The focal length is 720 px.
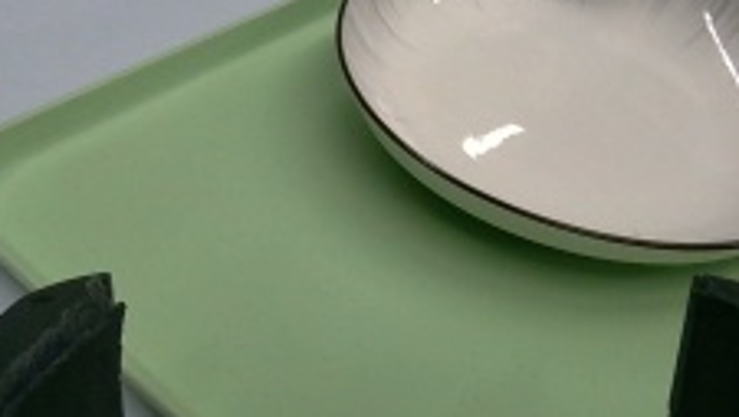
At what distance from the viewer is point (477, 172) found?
10.23 inches

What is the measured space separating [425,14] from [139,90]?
0.119 meters

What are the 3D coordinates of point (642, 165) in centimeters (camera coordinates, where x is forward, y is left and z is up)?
(27.4, -10.2, 1.5)

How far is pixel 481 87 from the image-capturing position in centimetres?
29.4

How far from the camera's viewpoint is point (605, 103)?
0.297 meters

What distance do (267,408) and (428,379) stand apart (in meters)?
0.046

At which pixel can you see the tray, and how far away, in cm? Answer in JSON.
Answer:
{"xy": [297, 352], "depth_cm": 19.9}

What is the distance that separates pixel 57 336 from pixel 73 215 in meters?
0.163

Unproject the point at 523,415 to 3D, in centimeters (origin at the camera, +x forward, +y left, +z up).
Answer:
(19.4, -4.2, -5.7)

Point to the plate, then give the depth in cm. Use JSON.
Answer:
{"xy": [625, 87], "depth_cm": 30.5}

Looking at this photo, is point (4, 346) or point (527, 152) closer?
point (4, 346)

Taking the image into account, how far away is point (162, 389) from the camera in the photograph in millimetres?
175

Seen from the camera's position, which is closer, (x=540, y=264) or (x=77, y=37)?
(x=540, y=264)

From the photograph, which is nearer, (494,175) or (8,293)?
(8,293)

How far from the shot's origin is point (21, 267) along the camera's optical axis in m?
0.195

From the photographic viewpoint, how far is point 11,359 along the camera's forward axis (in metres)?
0.068

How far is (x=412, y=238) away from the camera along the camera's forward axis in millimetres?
236

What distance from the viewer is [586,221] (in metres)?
0.248
